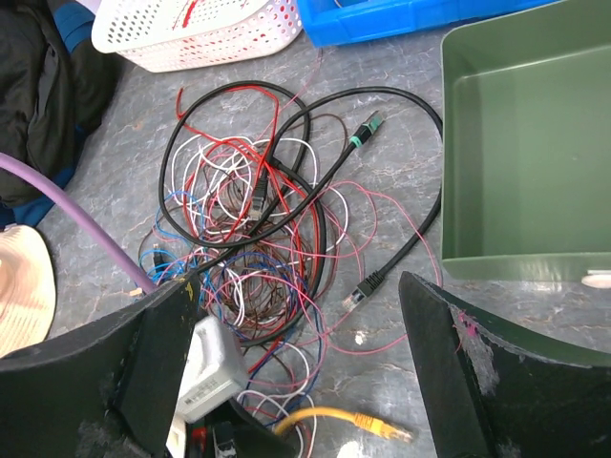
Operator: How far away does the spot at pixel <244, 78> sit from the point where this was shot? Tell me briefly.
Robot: The depth is 19.4 inches.
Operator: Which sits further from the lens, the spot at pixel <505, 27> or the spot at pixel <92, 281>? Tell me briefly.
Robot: The spot at pixel <92, 281> is farther.
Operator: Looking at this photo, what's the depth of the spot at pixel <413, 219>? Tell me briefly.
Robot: Roughly 13.0 inches.
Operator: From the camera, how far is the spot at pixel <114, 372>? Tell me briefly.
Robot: Looks like 3.2 inches.
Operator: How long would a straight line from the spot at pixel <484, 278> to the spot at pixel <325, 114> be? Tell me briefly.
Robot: Somewhere around 9.4 inches.
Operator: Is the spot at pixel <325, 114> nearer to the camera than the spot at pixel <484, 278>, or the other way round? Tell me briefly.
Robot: Going with the spot at pixel <484, 278>.
